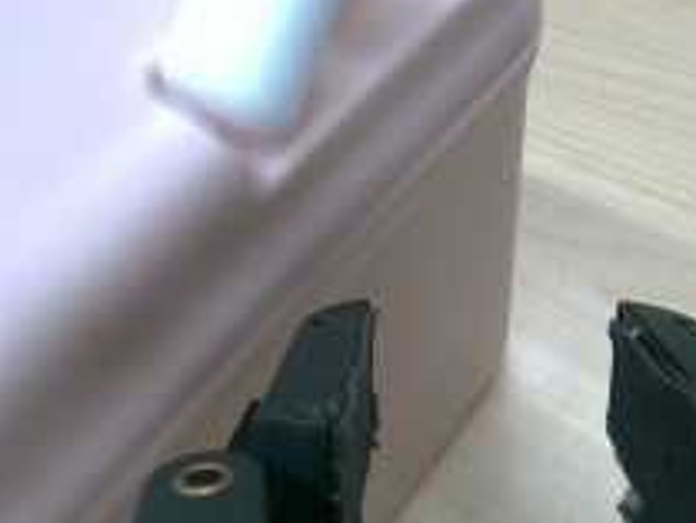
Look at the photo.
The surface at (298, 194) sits 111 millimetres from the camera.
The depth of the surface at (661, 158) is 283 millimetres.
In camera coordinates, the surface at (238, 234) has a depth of 106 millimetres.
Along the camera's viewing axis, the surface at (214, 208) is 103 millimetres out.
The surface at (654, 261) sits 253 millimetres from the camera.
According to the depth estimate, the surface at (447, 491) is 214 millimetres from the camera.
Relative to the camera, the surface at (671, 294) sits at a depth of 243 millimetres.
